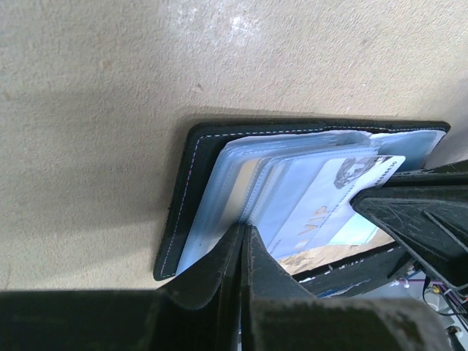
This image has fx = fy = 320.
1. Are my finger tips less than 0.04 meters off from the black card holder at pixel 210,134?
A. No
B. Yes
A. No
